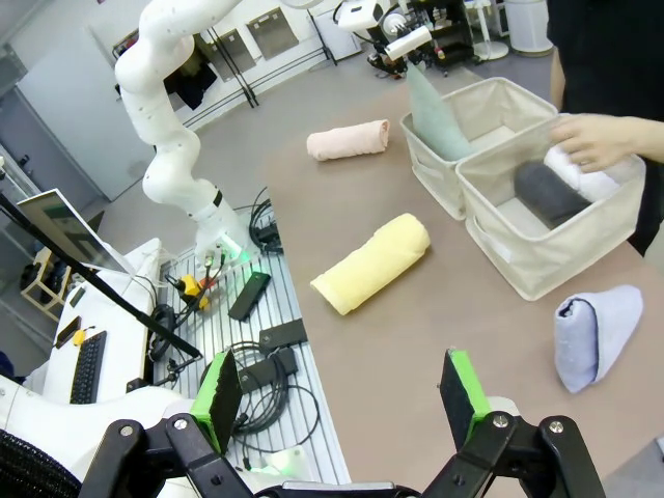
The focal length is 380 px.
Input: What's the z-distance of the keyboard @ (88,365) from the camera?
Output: 95.8 centimeters
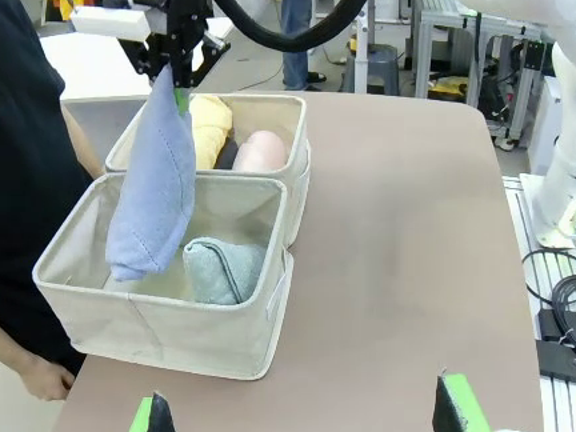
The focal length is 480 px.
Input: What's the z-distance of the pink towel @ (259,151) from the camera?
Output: 78.3 centimeters
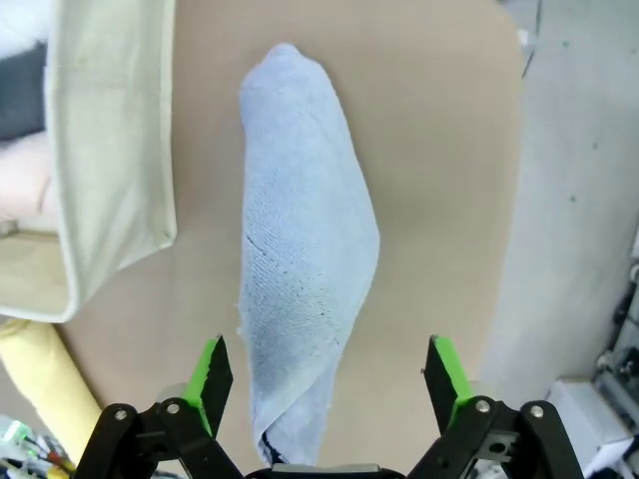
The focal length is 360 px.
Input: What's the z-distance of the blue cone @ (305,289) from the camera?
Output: 17.0 centimeters
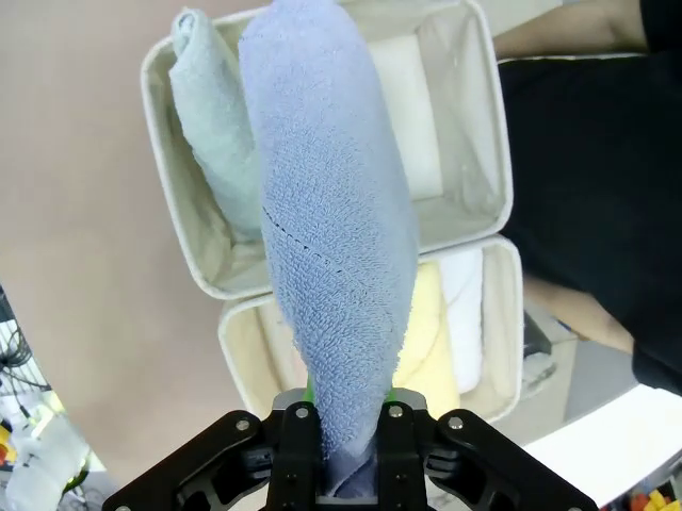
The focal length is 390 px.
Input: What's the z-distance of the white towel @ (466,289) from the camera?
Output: 40.5 centimeters
